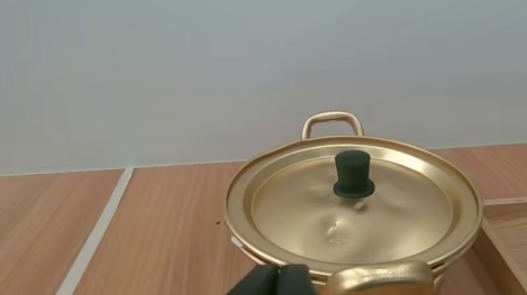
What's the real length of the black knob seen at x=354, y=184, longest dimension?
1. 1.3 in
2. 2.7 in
1. 1.3 in
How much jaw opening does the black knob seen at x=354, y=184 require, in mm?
21 mm
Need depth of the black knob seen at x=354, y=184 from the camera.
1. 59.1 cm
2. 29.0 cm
2. 29.0 cm
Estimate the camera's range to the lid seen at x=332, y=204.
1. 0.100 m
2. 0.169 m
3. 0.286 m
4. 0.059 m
3. 0.286 m
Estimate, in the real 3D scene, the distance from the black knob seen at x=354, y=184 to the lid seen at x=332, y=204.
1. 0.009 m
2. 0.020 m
2. 0.020 m
